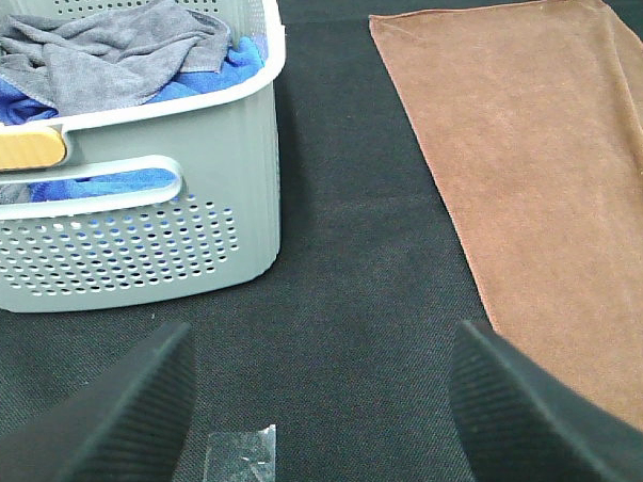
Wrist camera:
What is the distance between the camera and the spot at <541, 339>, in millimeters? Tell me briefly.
The distance between the lens and the spot at <541, 339> is 401 millimeters.
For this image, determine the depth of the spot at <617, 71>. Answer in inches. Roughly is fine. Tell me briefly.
From the lens, the spot at <617, 71> is about 23 inches away.
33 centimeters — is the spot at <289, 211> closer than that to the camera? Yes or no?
No.
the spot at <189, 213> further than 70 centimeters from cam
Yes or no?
No.
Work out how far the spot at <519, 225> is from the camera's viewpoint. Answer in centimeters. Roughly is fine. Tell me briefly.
In camera coordinates, the spot at <519, 225> has a depth of 47 centimeters.
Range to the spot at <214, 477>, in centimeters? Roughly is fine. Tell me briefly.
The distance between the lens and the spot at <214, 477> is 34 centimeters.
